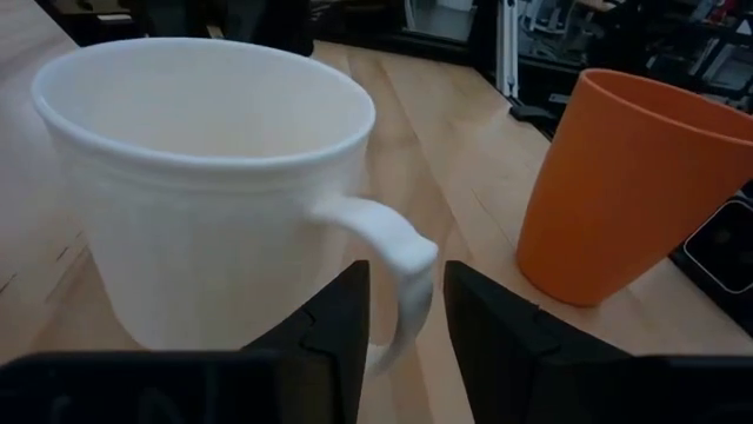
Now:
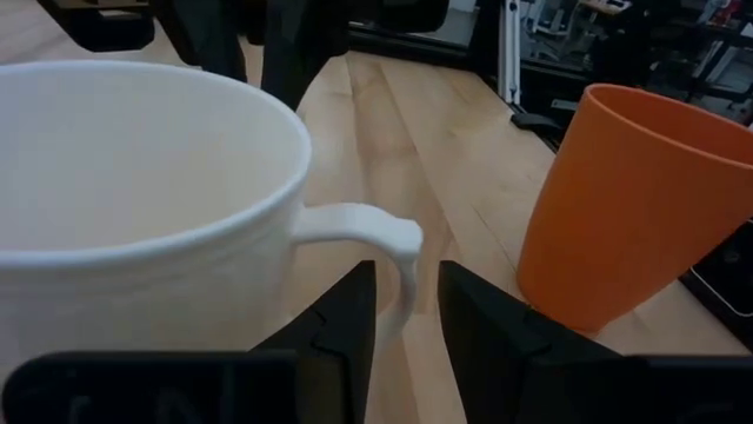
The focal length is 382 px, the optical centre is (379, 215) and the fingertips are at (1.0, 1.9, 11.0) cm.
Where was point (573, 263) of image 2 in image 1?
[570, 241]
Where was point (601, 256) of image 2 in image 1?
[596, 233]
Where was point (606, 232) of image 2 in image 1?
[601, 210]
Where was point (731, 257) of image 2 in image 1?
[722, 237]
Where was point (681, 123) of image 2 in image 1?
[674, 106]
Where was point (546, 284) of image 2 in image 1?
[544, 265]
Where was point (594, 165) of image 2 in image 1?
[589, 144]
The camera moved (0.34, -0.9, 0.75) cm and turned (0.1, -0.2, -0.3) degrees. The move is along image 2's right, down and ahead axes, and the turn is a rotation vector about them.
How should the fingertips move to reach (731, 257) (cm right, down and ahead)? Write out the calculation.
In image 1: (722, 237)
Lens distortion: small
Corrected for the turn = (722, 237) rotated by (-0.1, 0.2, 0.3) degrees = (724, 240)
Disparity in y = 240 − 257 = -17 px
Pixels from centre = 240 − 215 = 25 px
Depth = (focal length × move down − pixels from centre × move ahead) ÷ disparity = (382 × (-0.9) − 25 × 0.75) ÷ (-17) = (-343.8 − 18.75) ÷ (-17) = -362.55 ÷ (-17) = 21.3 cm
Right of the camera ≈ 19.9 cm
Down from the camera ≈ 2.4 cm
Offset = (right, down, depth) − fingertips = (19.9, 2.4, 21.3) − (1.0, 1.9, 11.0) = (18.9, 0.5, 10.3) cm
Would the fingertips close on that exact spot? no
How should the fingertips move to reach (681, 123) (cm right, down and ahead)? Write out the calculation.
In image 1: (674, 106)
Lens distortion: small
Corrected for the turn = (674, 106) rotated by (-0.1, 0.2, 0.3) degrees = (677, 108)
Disparity in y = 108 − 123 = -15 px
Pixels from centre = 108 − 215 = -107 px
Depth = (focal length × move down − pixels from centre × move ahead) ÷ disparity = (382 × (-0.9) − (-107) × 0.75) ÷ (-15) = (-343.8 − (-80.25)) ÷ (-15) = -263.55 ÷ (-15) = 17.6 cm
Right of the camera ≈ 14.1 cm
Down from the camera ≈ -4.3 cm
Offset = (right, down, depth) − fingertips = (14.1, -4.3, 17.6) − (1.0, 1.9, 11.0) = (13.1, -6.2, 6.6) cm
Would the fingertips close on that exact spot? no
